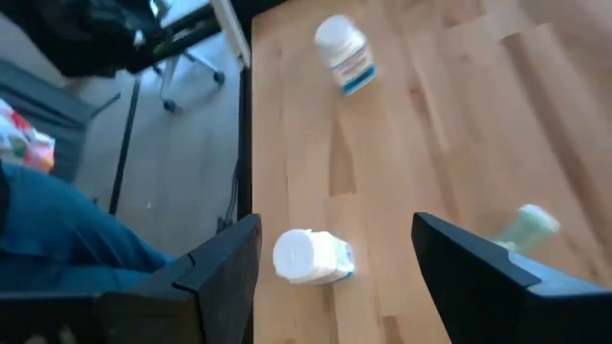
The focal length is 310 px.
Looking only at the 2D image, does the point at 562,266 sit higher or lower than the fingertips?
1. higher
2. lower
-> 2.
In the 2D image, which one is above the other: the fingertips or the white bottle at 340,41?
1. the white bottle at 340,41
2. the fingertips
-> 1.
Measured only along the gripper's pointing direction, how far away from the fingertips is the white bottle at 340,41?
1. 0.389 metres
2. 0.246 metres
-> 2.
